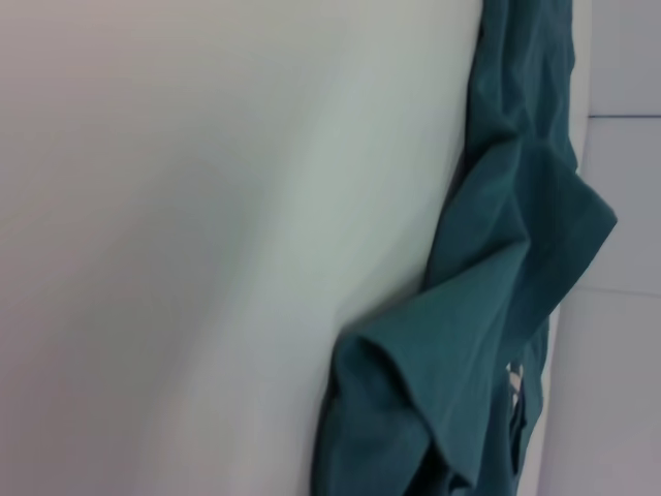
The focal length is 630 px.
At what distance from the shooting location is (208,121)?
0.115 m

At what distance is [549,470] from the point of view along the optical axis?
3.030ft

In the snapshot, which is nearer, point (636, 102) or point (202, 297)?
point (202, 297)

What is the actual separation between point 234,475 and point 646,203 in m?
1.164

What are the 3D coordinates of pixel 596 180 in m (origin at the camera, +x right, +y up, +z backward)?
(0.508, 0.135, -1.184)

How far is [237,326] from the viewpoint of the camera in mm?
128

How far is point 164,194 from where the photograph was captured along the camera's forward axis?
10.6 cm

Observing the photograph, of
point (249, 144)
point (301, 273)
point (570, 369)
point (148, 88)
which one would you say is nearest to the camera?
point (148, 88)

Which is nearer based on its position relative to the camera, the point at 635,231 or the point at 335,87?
the point at 335,87

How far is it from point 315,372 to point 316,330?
1.1cm

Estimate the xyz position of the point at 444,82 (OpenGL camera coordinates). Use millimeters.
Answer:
(48, 68, -250)

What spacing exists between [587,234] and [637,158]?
0.973 meters

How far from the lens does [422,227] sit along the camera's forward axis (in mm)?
241

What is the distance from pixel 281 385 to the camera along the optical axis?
147 millimetres

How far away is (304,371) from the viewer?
0.515ft

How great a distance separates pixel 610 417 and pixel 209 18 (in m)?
0.985

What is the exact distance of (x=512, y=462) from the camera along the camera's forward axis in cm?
38.1

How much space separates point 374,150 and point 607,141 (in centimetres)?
117.5

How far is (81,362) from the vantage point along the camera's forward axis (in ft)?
0.309

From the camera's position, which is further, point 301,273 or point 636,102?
point 636,102

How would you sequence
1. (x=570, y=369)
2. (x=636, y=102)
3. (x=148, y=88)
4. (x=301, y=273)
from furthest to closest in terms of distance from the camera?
(x=636, y=102) > (x=570, y=369) > (x=301, y=273) > (x=148, y=88)

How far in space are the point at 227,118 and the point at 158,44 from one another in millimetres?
21

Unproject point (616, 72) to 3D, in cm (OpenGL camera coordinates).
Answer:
(53.6, 33.0, -116.6)
